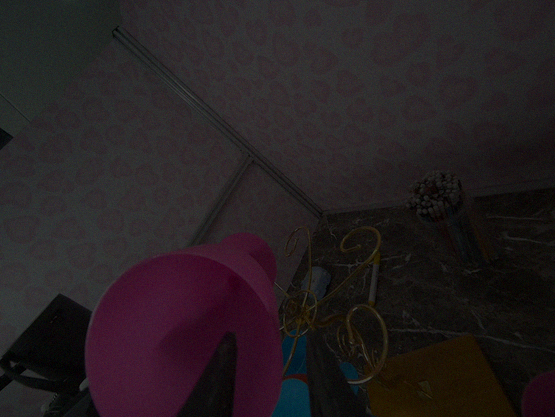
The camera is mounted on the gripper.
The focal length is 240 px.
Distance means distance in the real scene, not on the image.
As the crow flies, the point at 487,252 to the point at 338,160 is 0.420 meters.
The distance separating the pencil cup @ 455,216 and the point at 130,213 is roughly 0.839 meters.
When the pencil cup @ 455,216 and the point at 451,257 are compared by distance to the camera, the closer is the pencil cup @ 455,216.
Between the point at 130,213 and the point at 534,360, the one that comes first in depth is the point at 534,360.
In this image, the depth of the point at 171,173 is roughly 0.806 meters.
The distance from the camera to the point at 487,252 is 0.445 meters.
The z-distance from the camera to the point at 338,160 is 0.749 meters.
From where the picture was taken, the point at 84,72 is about 0.708 meters away.
